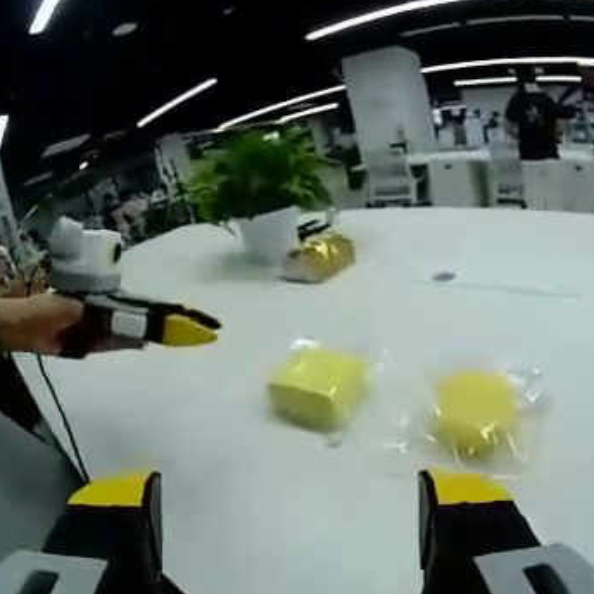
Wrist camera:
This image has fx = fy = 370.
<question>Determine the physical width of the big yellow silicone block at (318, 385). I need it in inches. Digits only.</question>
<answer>3.6</answer>
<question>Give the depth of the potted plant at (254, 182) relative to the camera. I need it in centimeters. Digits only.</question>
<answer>77.8</answer>
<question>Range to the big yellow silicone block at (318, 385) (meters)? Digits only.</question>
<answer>0.354</answer>
